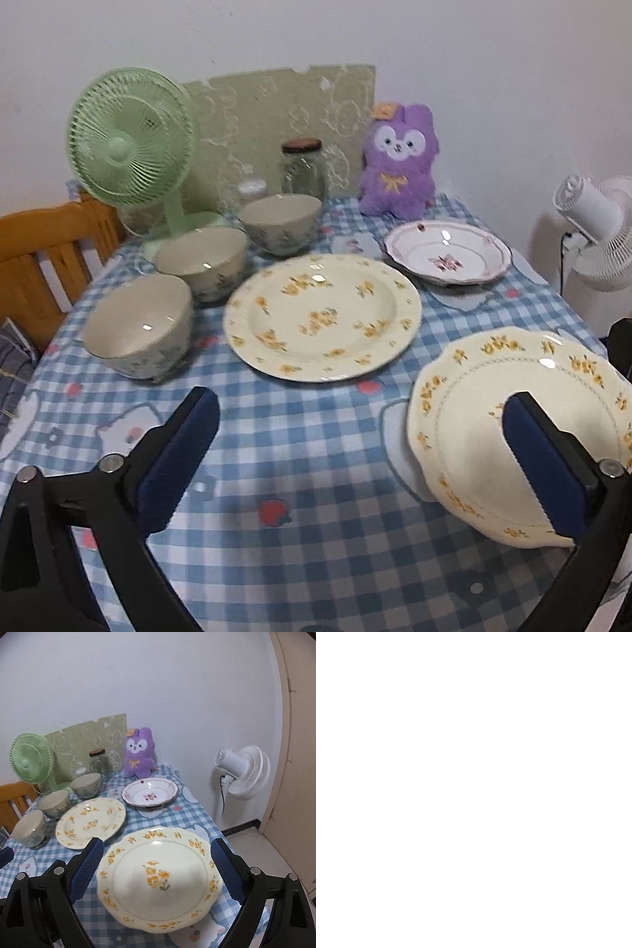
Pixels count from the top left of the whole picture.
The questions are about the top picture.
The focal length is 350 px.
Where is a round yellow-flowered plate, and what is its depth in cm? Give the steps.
Pixel: (322, 324)
Endpoints: (223, 318), (421, 318)
Size in the image = 421 - 223 = 198 px
Actual size ≈ 20.3 cm
Distance = focal length · actual size / size in the image = 350 · 20.3 / 198 = 35.9 cm
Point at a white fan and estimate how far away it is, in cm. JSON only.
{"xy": [605, 235], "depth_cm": 62.8}
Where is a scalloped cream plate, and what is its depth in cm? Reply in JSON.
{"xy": [469, 434], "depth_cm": 25.8}
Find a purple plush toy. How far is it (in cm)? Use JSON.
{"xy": [399, 162], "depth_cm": 57.4}
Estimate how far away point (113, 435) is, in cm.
25.0
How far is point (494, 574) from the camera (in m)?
0.16
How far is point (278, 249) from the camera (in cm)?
48.2
